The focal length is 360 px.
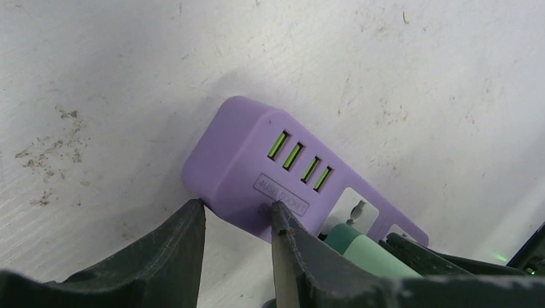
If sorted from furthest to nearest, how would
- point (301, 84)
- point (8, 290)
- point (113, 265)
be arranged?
point (301, 84) > point (113, 265) > point (8, 290)

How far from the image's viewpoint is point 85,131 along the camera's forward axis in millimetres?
129

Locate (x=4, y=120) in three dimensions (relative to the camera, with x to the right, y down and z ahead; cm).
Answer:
(-8.9, -1.1, 11.4)

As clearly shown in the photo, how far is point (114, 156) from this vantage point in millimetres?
138

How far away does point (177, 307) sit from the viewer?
0.299 ft

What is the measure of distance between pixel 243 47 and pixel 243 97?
0.02 meters

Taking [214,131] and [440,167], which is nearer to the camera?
[214,131]

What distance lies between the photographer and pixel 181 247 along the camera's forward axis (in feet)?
0.31

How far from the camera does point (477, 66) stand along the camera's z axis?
26.1cm

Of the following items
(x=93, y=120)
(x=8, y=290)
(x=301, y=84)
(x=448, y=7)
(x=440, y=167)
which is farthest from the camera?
(x=440, y=167)

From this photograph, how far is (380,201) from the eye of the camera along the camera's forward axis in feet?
0.62

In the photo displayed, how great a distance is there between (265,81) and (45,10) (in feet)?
0.29

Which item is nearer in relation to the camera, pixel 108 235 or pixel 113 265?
pixel 113 265

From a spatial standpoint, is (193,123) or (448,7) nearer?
(193,123)

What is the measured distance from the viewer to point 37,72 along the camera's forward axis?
4.57 inches

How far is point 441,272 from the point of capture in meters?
0.15

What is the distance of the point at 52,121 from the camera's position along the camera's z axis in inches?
4.81

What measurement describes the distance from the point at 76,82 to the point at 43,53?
0.52 inches

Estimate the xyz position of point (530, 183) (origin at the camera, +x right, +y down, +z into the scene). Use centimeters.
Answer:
(25.6, 3.0, 37.3)

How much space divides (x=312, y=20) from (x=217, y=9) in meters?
0.05

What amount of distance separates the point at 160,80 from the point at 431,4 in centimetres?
16.6

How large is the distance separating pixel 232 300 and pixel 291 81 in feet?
0.39

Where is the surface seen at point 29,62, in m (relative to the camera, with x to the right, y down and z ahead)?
(-0.080, -0.030, 0.114)
